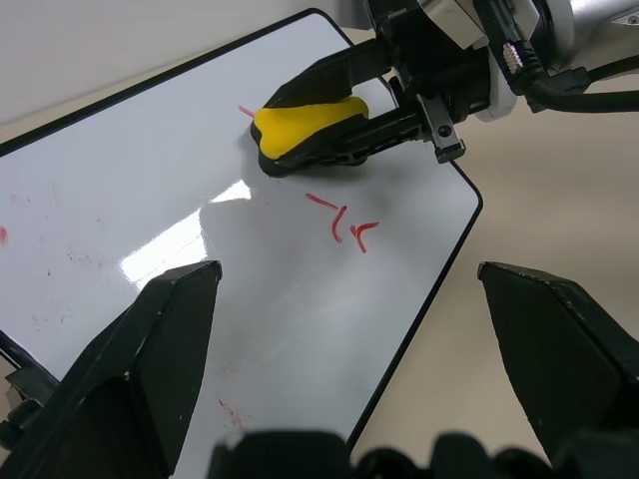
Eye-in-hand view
Depth estimate for the drawings located at (x=336, y=232), please. I need it in cm. Round it.
The camera is separated from the drawings located at (x=336, y=232) by 22 cm.
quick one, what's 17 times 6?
It's 102
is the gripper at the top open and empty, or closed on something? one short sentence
It's closed around a yellow and black object.
Which lies at a shorter distance from the camera: point (x=575, y=414) or the eraser located at (x=305, y=122)?
Measured from the camera, the closer of point (x=575, y=414) and the eraser located at (x=305, y=122) is point (x=575, y=414).
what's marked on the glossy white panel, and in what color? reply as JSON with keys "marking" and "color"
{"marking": "short pen-like strokes and faint smudges", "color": "red"}
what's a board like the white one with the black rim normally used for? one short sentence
It's normally used for writing or drawing with dry-erase markers that can be wiped off.
